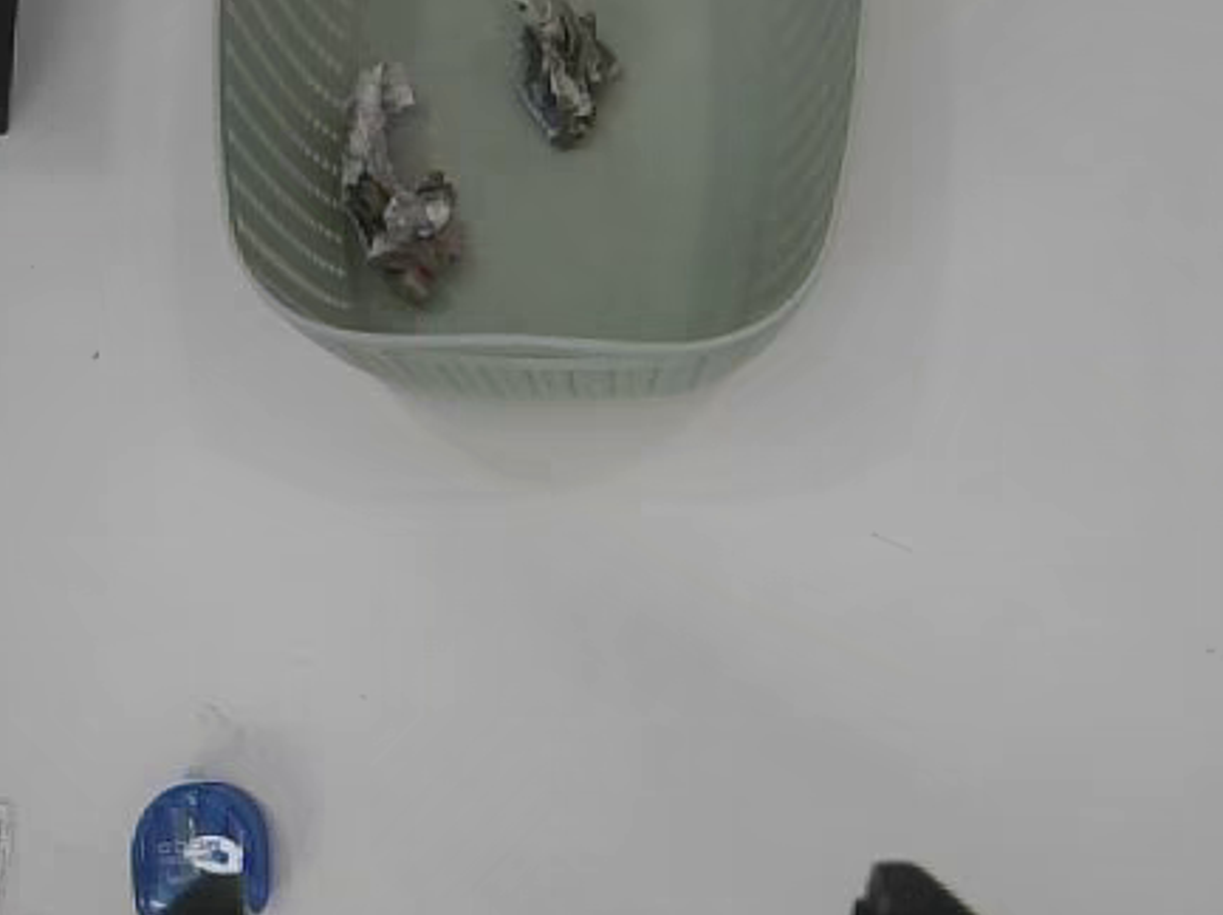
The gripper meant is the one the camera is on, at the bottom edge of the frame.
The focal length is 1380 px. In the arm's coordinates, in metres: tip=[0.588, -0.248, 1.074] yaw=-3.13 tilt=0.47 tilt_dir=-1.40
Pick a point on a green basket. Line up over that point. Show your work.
Green basket: at (642, 261)
Spot straight below the gripper: (598, 736)
Error right in the picture ~ 0.014 m
Error up in the picture ~ 0.144 m
Picture right, in the arm's axes = (cos(yaw), sin(yaw)) = (cos(-3.13), sin(-3.13)) = (-1.000, -0.012)
Picture up, in the arm's axes = (-sin(yaw), cos(yaw)) = (0.012, -1.000)
Move = error right * picture right + error up * picture up = 0.014 * (-1.000, -0.012) + 0.144 * (0.012, -1.000) = (-0.012, -0.144) m
New position = tip + move = (0.588, -0.248) + (-0.012, -0.144) = (0.576, -0.392) m
Length of the move = sqrt((-0.012)**2 + (-0.144)**2) = 0.144 m
Lined up before moving (within 0.02 m)? 0.144 >= 0.02, so no
